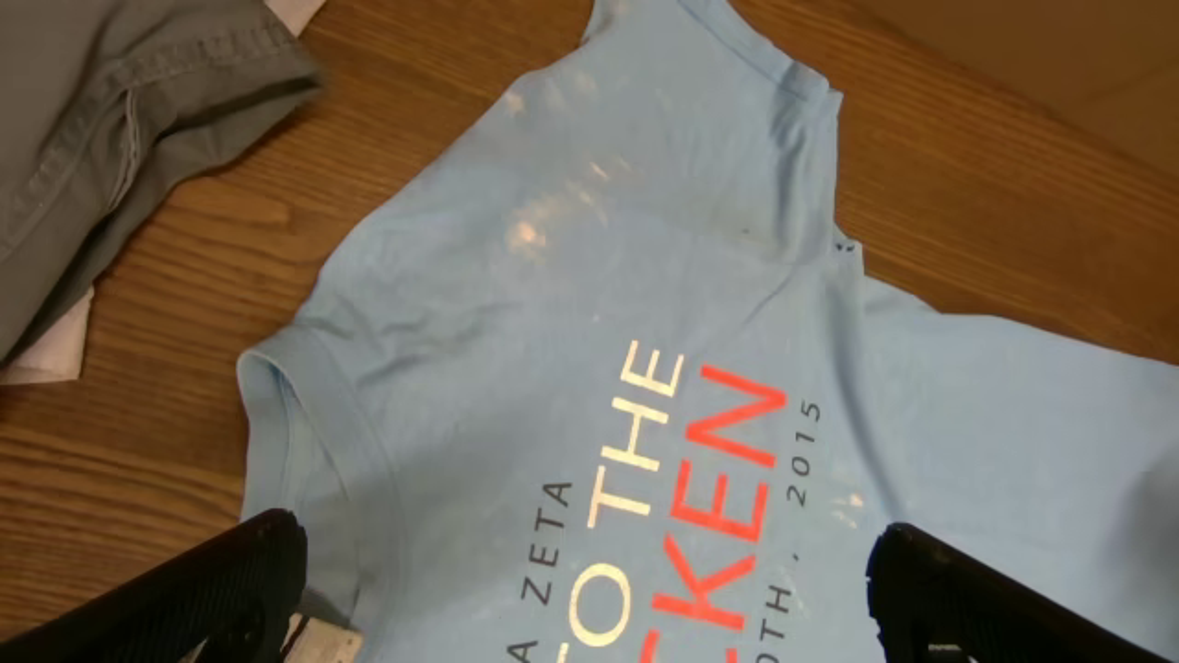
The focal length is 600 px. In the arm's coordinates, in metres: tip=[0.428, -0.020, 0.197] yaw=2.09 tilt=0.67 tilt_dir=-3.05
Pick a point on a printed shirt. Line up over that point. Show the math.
Printed shirt: pixel (608, 277)
Going straight down, the gripper lands at: (455, 459)
Error right in the image ≈ 0.076 m
Error up in the image ≈ 0.096 m
Image right, in the arm's axes = (cos(yaw), sin(yaw)) = (cos(2.09), sin(2.09)) = (-0.496, 0.868)
Image up, in the arm's axes = (-sin(yaw), cos(yaw)) = (-0.868, -0.496)
Move = error right · image right + error up · image up = 0.076 · (-0.496, 0.868) + 0.096 · (-0.868, -0.496) = (-0.121, 0.018) m
New position = tip + move = (0.428, -0.020) + (-0.121, 0.018) = (0.307, -0.002) m
Length of the move = √((-0.121)² + 0.018²) = 0.122 m
Already lined up (within 0.02 m)? 0.122 ≥ 0.02, so no
